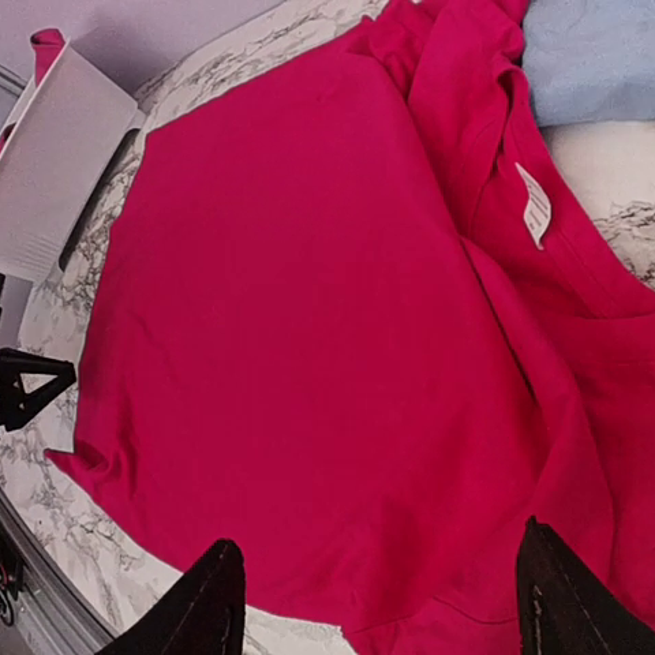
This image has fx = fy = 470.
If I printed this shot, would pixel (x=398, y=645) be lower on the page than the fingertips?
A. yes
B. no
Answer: A
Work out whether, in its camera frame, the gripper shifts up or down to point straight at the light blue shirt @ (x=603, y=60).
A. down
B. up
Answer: B
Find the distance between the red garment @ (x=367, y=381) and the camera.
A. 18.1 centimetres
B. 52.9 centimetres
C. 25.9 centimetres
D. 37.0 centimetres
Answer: C
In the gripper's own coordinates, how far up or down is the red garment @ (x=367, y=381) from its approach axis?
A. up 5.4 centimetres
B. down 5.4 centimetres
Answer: B
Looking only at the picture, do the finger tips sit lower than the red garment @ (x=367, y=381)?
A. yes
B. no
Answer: A
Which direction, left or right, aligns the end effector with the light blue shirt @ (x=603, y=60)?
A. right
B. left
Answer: A
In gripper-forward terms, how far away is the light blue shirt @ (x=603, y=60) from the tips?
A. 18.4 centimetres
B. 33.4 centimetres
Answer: A
